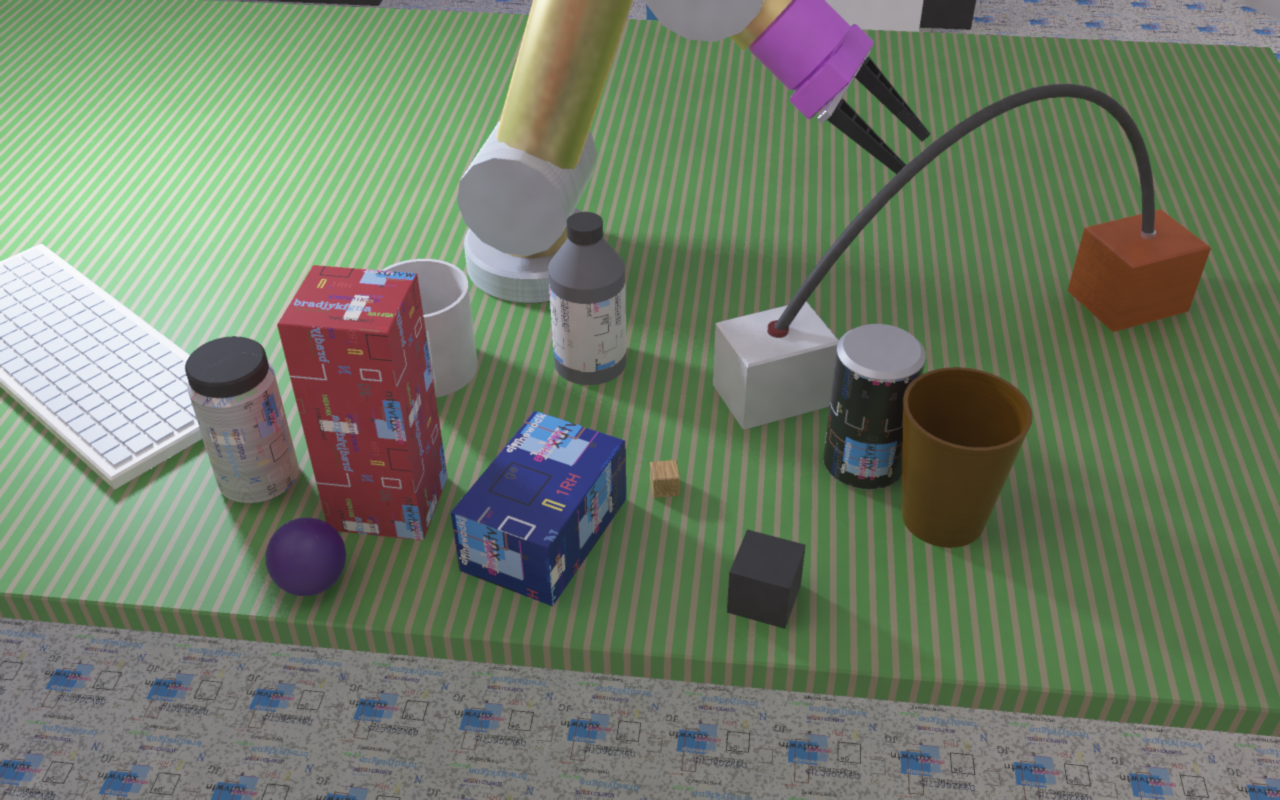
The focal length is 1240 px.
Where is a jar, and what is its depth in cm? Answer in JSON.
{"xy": [241, 419], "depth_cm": 91.7}
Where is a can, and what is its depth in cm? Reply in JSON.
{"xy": [870, 405], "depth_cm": 92.4}
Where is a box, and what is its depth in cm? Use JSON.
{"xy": [366, 399], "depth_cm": 85.8}
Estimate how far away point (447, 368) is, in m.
1.060
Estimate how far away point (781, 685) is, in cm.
87.1
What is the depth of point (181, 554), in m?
0.938
